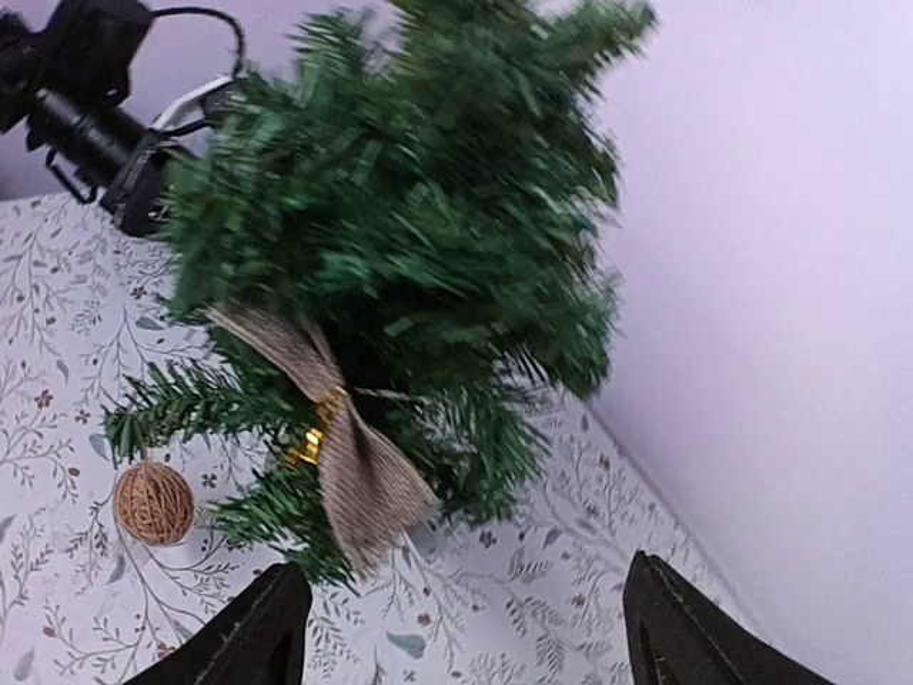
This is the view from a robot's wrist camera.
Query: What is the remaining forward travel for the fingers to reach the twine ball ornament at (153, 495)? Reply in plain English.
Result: Roughly 12.6 centimetres.
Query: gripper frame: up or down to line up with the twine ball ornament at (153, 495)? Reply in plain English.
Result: Move the gripper down.
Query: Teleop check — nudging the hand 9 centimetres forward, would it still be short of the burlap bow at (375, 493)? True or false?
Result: False.
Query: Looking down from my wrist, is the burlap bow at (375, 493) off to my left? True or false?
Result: True.
